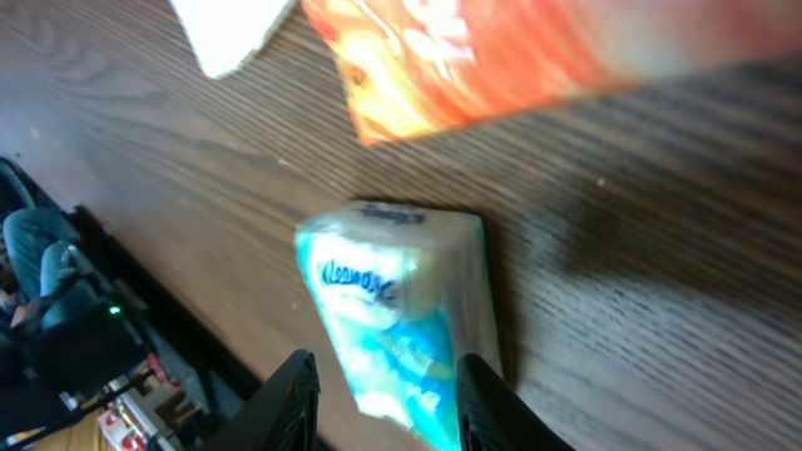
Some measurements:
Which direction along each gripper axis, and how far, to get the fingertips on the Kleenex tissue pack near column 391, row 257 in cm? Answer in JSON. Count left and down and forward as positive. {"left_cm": 0.1, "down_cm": -2.3, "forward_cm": 1.5}
